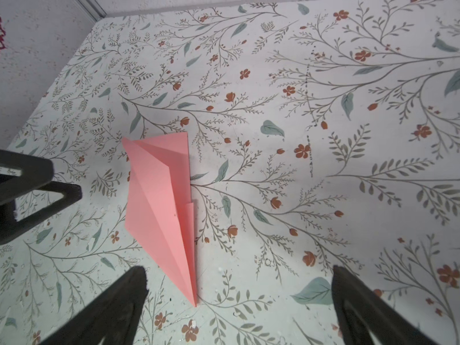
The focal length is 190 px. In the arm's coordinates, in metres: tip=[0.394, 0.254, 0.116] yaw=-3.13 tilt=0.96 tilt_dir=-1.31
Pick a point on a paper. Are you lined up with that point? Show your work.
Paper: at (159, 210)
Where the gripper would land if it went straight down: (273, 271)
Gap right in the image ≈ -0.122 m
Gap up in the image ≈ 0.060 m
Image right, in the arm's axes = (cos(yaw), sin(yaw)) = (cos(-3.13), sin(-3.13)) = (-1.000, -0.012)
Image up, in the arm's axes = (-sin(yaw), cos(yaw)) = (0.012, -1.000)
Move = gap right * image right + gap up * image up = -0.122 * (-1.000, -0.012) + 0.060 * (0.012, -1.000) = (0.123, -0.059) m
Goal = tip + move = (0.394, 0.254) + (0.123, -0.059) = (0.517, 0.195) m
Distance to move = sqrt(0.123^2 + (-0.059)^2) = 0.136 m
Lined up (within 0.02 m)? 0.136 >= 0.02, so no
